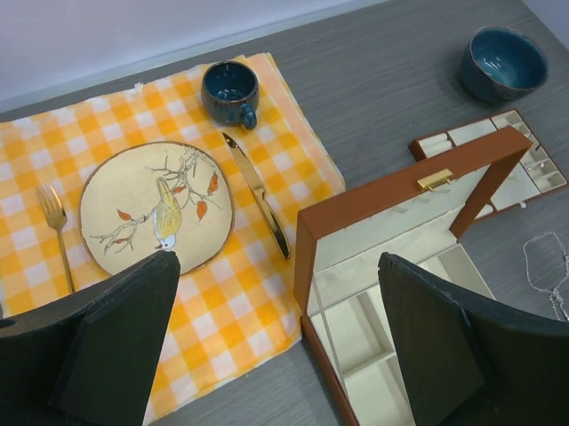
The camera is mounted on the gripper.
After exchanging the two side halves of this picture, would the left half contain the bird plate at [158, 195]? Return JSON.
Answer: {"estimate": "no"}
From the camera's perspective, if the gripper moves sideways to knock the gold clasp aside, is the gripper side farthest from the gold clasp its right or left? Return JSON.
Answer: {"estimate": "left"}
